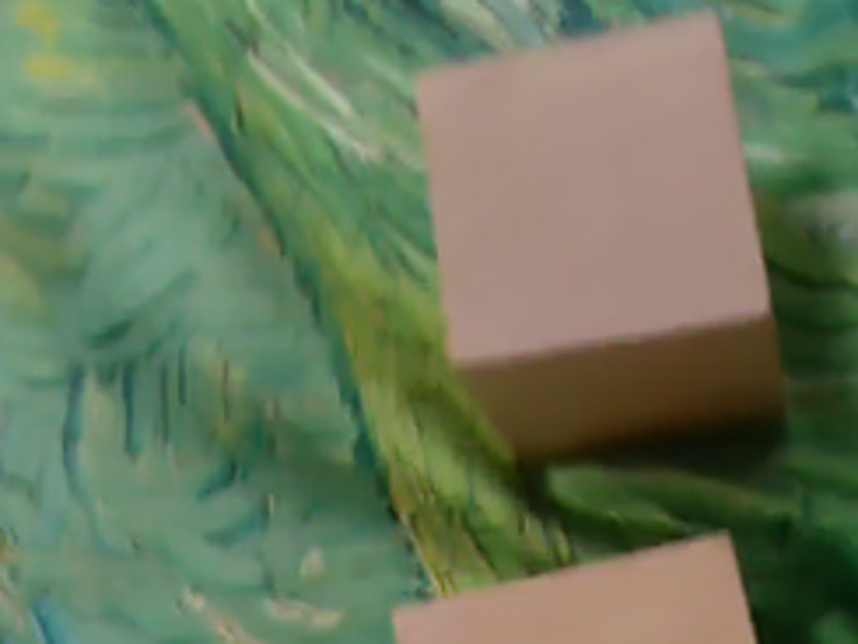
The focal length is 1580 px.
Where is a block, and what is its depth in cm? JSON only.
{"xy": [586, 152], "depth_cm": 28.6}
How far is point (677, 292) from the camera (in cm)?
27.7
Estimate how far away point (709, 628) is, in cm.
26.5
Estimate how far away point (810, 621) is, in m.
0.318
